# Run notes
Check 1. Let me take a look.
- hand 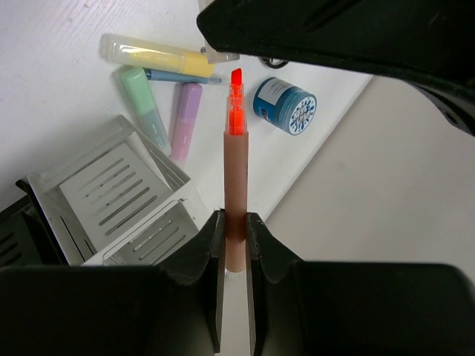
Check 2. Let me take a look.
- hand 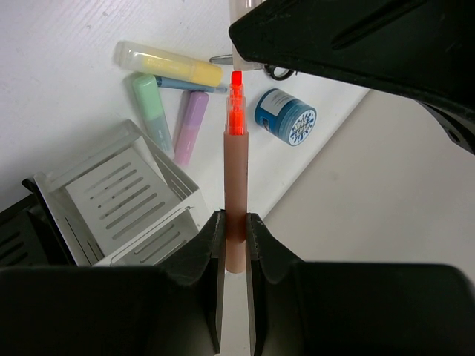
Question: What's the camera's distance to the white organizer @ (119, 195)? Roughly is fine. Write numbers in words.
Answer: twenty-six centimetres

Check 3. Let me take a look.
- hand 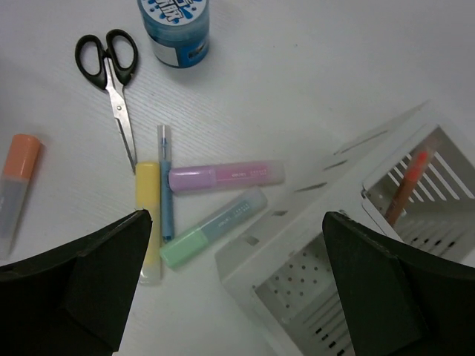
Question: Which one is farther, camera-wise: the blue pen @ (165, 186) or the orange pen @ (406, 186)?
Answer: the blue pen

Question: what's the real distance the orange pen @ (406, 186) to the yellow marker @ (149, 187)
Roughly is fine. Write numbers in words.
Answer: twenty-three centimetres

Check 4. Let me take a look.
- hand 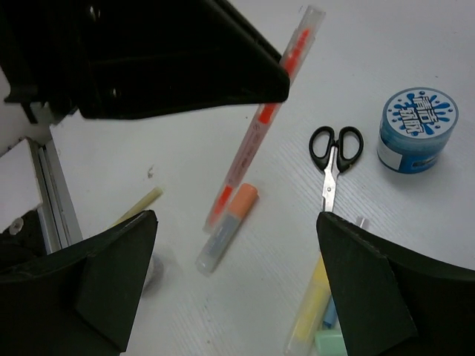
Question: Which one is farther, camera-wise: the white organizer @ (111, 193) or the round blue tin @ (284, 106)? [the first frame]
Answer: the round blue tin

